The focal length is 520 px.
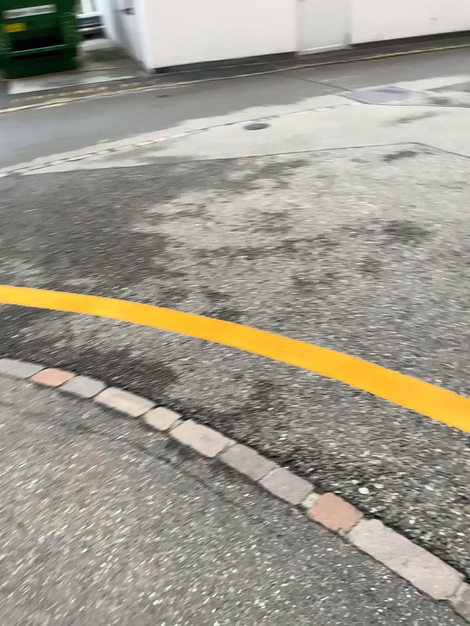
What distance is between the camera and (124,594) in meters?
1.30

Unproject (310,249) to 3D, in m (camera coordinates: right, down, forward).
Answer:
(0.44, -0.33, 2.97)

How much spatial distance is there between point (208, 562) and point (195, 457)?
0.37 m

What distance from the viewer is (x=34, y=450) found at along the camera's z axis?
1769 millimetres

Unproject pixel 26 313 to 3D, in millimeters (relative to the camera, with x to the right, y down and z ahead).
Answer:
(-1064, 35, 2660)

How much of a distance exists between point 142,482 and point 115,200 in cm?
294

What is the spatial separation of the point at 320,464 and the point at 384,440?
0.24 m

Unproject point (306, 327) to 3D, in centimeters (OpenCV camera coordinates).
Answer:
(32, 9, 228)

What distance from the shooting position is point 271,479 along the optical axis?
5.14 ft

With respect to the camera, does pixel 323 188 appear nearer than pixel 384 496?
No

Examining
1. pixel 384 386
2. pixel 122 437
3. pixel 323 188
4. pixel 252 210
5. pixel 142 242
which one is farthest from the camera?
pixel 323 188

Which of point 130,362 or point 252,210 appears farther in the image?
point 252,210

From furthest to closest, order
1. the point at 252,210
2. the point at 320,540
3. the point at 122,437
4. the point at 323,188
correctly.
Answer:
the point at 323,188 > the point at 252,210 > the point at 122,437 > the point at 320,540

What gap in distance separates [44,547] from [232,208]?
2680 millimetres

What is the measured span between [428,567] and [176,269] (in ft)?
6.64

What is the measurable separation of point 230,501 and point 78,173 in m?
4.12

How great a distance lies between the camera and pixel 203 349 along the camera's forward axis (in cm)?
224

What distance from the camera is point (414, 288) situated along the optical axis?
8.16 ft

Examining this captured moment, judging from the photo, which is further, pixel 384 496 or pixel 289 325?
pixel 289 325

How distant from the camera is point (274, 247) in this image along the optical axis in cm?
305

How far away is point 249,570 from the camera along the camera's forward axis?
132cm

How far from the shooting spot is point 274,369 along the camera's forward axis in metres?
2.07

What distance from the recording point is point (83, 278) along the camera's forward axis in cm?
295
